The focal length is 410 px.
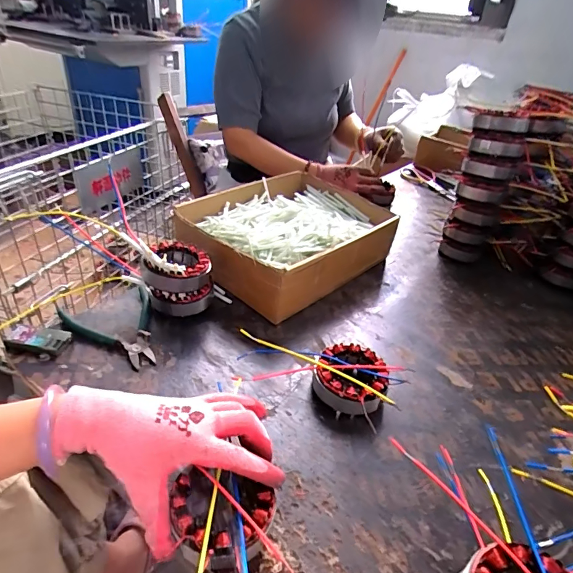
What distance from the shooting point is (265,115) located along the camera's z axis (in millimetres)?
995

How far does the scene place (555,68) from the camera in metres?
1.565

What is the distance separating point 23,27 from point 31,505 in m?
2.070

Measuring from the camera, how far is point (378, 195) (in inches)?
36.22

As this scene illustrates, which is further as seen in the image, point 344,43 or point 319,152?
point 319,152

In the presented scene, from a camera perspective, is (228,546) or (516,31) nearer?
(228,546)

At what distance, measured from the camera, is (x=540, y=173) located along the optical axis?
0.717 meters

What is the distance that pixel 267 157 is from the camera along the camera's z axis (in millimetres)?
1013

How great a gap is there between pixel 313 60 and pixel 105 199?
63.9cm

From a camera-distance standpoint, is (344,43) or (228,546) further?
(344,43)

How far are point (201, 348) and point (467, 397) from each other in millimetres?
336

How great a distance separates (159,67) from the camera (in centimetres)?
190.2

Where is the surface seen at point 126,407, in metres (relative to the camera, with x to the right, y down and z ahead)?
(-0.130, 0.098, 0.332)

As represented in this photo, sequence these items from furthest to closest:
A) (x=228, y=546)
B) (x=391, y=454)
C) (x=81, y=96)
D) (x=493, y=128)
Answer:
1. (x=81, y=96)
2. (x=493, y=128)
3. (x=391, y=454)
4. (x=228, y=546)

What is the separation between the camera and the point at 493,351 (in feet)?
1.891

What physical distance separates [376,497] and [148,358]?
0.297m

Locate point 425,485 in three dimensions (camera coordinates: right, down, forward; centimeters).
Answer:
(13.6, 19.5, 40.2)

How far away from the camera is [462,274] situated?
0.755 meters

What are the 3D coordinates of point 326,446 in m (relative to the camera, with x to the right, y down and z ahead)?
(0.042, 0.168, 0.431)

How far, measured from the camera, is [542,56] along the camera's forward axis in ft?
5.149

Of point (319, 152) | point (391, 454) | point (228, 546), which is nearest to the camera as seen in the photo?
point (228, 546)

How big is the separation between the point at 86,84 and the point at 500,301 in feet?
7.904

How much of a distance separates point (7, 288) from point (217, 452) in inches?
31.51
